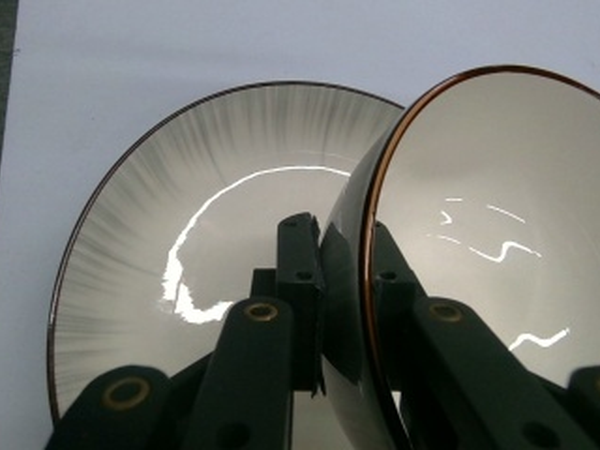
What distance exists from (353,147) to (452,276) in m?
0.07

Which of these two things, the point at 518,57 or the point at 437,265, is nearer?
the point at 437,265

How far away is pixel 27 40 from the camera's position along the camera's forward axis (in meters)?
0.17

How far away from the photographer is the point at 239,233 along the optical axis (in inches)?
6.29

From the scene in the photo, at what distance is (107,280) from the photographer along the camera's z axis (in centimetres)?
12.7

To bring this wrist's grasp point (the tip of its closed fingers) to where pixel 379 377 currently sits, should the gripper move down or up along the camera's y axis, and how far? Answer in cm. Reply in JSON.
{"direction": "down", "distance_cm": 1.7}

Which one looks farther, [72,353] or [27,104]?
[27,104]

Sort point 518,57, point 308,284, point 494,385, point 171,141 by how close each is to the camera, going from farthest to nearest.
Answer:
point 518,57 > point 171,141 > point 308,284 > point 494,385

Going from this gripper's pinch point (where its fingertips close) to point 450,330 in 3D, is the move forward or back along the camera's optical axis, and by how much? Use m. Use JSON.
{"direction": "back", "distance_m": 0.048}

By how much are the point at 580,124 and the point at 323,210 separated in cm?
9.7

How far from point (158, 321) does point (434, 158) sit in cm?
10.3

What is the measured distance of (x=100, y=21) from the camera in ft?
0.60

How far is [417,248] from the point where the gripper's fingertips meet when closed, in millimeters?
43

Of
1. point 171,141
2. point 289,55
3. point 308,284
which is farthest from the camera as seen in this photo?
point 289,55

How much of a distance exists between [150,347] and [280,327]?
0.281ft

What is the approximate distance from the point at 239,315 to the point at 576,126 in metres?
0.09

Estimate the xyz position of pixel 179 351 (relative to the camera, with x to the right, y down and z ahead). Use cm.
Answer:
(-4.1, 4.3, 13.8)

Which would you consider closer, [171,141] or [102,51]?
[171,141]

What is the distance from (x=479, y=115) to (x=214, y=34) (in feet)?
0.49

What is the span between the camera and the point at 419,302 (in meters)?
0.07

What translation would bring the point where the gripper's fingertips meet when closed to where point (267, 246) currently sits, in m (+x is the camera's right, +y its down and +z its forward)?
(-0.019, 0.001, 0.048)

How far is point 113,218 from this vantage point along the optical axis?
5.02 inches

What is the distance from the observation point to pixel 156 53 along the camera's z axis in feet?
0.61

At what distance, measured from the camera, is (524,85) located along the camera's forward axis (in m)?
0.09

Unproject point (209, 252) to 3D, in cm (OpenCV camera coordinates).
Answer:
(-3.5, 1.0, 15.3)

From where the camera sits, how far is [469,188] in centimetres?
12.7

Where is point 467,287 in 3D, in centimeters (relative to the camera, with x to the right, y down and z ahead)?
(5.8, 2.2, 14.2)
